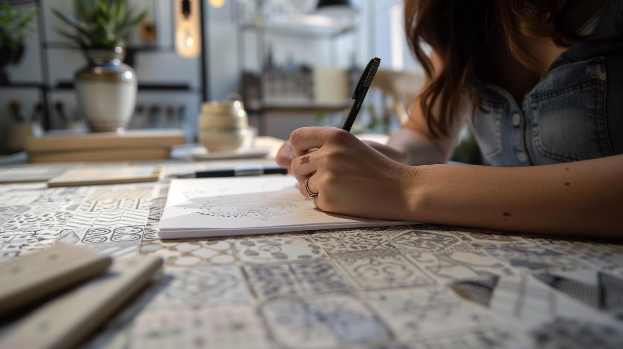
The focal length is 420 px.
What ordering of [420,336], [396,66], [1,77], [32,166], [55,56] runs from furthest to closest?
[396,66] → [55,56] → [1,77] → [32,166] → [420,336]

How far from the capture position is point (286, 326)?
226mm

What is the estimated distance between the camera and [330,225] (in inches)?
16.4

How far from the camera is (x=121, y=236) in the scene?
0.40 meters

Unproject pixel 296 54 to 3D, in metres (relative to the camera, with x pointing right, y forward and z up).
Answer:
(-0.14, 3.91, 1.12)

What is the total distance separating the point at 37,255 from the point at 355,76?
12.3 ft

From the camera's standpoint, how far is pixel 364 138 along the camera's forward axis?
94 centimetres

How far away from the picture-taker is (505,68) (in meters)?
0.70

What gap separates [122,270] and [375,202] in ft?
0.82

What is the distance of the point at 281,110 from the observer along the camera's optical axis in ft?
11.3

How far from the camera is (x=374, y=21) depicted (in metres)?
3.92

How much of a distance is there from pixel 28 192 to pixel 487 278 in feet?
2.22

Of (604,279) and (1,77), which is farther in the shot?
(1,77)

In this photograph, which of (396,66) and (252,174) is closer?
(252,174)

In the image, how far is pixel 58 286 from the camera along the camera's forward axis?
0.24 meters

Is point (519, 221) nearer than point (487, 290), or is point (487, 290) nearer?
point (487, 290)

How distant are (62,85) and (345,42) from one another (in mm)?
2525

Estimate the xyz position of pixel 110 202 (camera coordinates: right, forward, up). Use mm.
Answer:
(-270, 566, -38)

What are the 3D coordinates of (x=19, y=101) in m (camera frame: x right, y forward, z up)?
(-1.87, 2.69, 0.47)

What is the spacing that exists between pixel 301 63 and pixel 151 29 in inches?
54.8

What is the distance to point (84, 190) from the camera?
0.66 metres

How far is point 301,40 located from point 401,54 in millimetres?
941

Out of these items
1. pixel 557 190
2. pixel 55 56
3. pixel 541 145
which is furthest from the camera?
pixel 55 56
